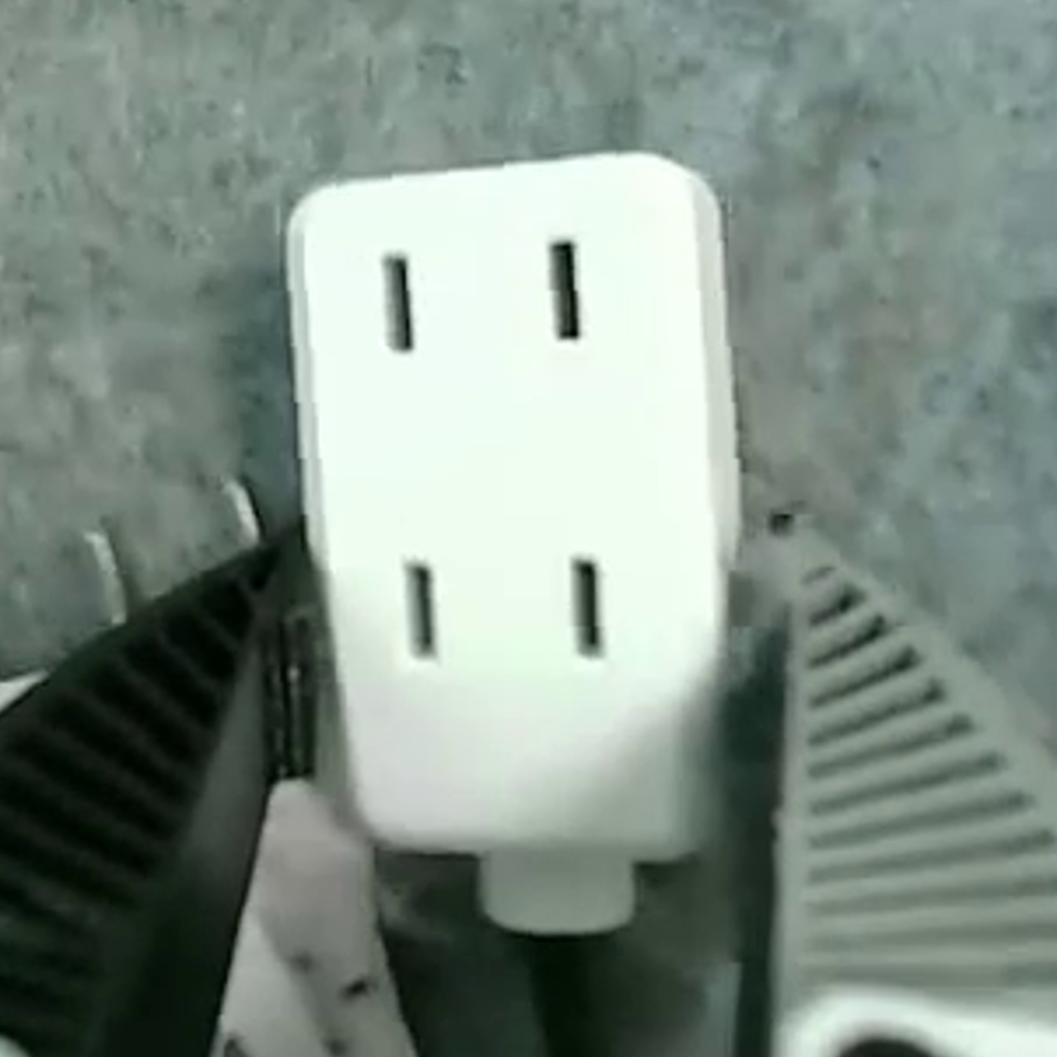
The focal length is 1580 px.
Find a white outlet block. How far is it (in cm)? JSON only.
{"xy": [516, 449], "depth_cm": 10.6}
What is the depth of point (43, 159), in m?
0.126
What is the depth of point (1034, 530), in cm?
10.9
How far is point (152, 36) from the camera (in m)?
0.124
